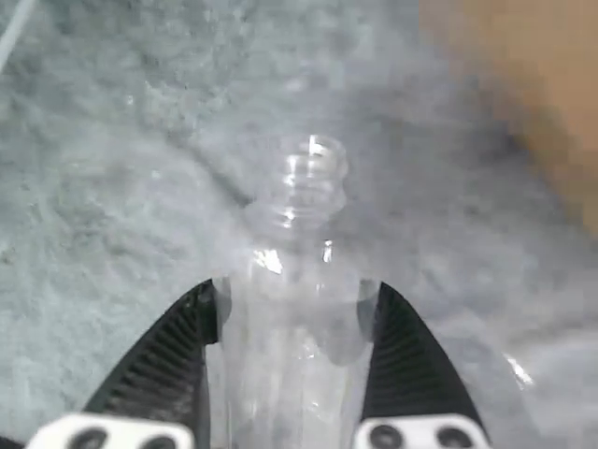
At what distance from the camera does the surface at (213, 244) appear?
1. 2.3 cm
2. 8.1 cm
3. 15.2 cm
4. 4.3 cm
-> 3
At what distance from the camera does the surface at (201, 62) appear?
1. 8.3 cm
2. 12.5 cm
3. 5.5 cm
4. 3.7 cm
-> 2
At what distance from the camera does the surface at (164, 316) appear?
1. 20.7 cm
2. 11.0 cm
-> 2
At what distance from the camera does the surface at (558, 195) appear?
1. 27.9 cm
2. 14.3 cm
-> 2
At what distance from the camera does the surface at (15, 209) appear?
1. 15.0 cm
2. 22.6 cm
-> 1
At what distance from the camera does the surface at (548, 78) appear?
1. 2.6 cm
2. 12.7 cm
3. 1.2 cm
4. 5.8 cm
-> 2
